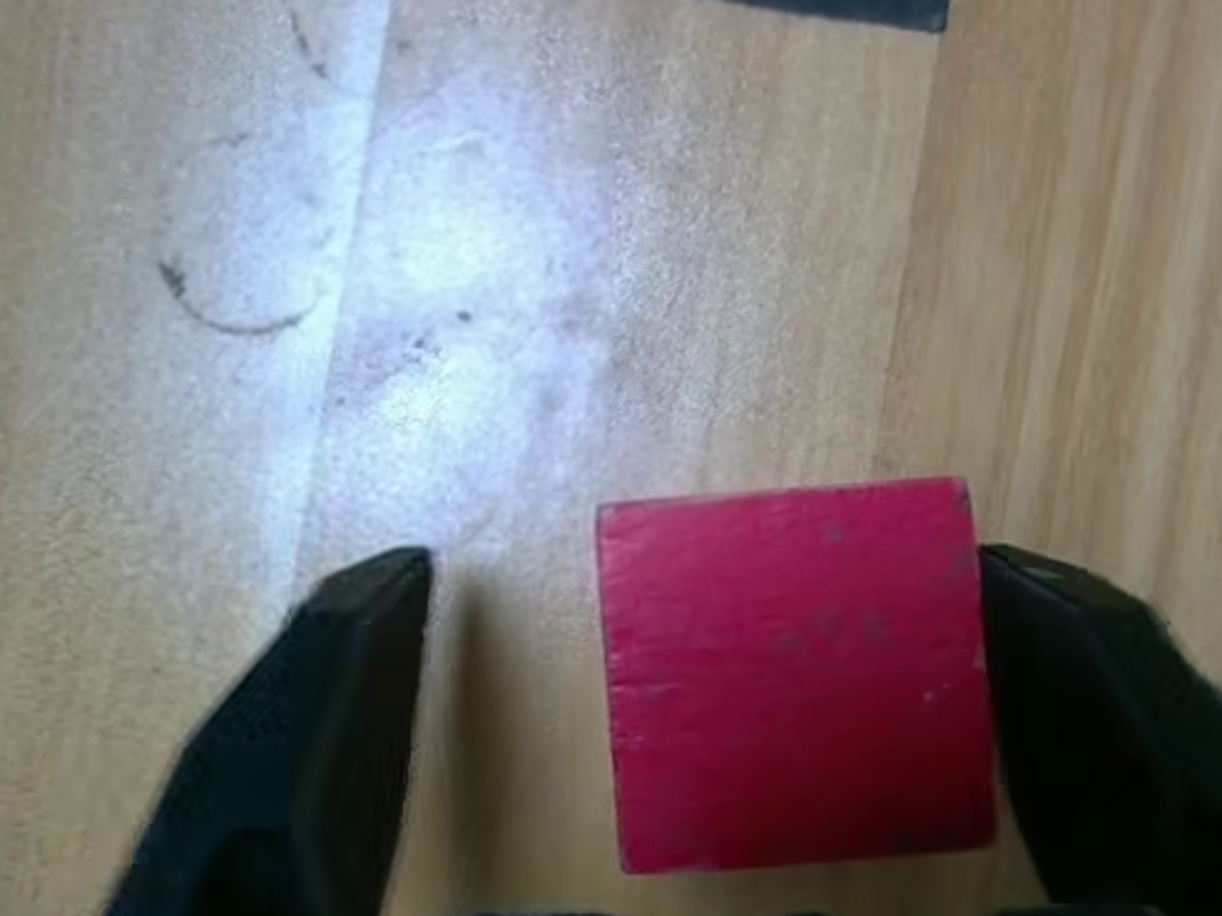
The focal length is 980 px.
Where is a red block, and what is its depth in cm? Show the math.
Pixel: (790, 673)
Edge pixels: (606, 691), (984, 662)
Size in the image = sqrt((984 - 606)^2 + (691 - 662)^2) = 379 px
Actual size ≈ 3.9 cm
Depth = focal length * actual size / size in the image = 980 * 3.9 / 379 = 10.1 cm
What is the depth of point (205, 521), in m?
0.143
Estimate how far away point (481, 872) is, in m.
0.141
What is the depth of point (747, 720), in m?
0.100
